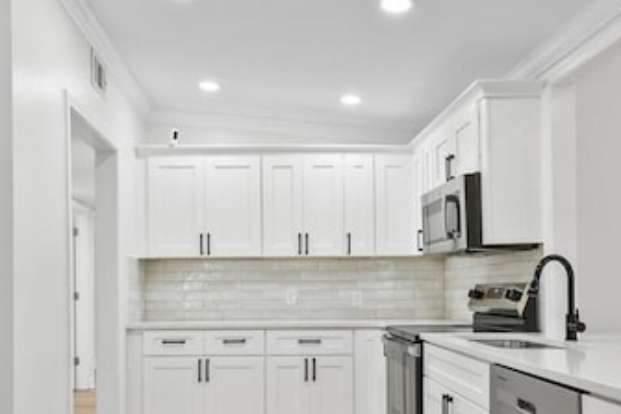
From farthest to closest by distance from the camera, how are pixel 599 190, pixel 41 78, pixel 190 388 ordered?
pixel 190 388
pixel 599 190
pixel 41 78

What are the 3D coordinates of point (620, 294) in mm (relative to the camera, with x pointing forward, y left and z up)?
(3234, -1570, -455)

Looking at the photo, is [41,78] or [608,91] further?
[608,91]

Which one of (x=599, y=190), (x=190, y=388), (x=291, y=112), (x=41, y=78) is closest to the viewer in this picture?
(x=41, y=78)

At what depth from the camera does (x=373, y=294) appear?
5193 mm

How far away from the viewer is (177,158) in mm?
4864

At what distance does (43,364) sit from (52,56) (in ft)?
4.45

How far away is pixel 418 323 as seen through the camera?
4.50 m

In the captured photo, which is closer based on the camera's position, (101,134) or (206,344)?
(101,134)

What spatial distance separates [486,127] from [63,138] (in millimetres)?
2194

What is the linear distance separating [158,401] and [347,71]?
2.62 meters

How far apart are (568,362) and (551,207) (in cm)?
150

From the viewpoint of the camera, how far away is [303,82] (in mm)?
4411

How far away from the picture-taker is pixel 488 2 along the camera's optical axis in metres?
3.22

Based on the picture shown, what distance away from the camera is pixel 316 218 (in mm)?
4934

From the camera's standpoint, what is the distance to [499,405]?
2215mm

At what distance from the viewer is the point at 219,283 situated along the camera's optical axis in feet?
16.7

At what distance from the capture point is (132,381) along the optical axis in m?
4.25

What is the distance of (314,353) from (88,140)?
6.93 feet

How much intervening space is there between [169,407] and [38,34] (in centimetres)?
272

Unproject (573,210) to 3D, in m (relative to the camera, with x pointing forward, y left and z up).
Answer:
(3.31, -1.35, -0.03)

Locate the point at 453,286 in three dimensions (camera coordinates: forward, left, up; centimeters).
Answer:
(502, -113, -65)

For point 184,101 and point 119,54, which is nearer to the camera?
point 119,54
